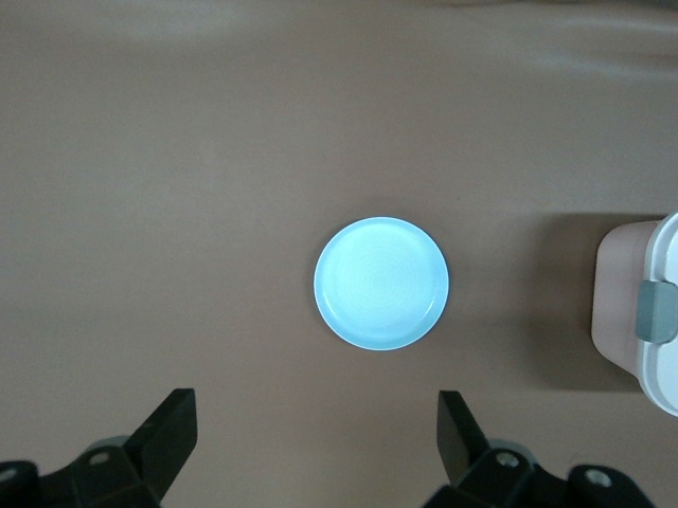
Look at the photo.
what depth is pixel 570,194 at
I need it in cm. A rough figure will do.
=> About 58 centimetres.
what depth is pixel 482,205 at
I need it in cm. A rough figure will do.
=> About 58 centimetres.
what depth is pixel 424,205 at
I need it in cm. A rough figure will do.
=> About 58 centimetres.
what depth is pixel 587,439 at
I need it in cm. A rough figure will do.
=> About 60 centimetres.
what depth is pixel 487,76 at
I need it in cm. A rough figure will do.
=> About 56 centimetres.
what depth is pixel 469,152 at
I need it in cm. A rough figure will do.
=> About 57 centimetres.
